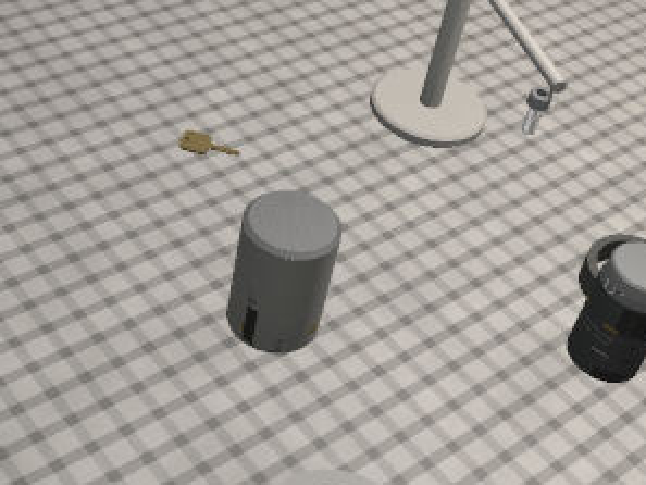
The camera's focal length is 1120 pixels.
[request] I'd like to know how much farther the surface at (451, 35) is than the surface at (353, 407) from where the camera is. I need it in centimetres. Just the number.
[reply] 22
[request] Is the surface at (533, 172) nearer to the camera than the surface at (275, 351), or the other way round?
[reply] surface at (275, 351)
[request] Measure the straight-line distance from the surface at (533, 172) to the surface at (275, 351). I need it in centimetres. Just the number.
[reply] 37
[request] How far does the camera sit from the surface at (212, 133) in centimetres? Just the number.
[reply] 105
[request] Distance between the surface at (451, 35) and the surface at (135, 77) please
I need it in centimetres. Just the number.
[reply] 31
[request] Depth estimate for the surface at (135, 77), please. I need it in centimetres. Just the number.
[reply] 110
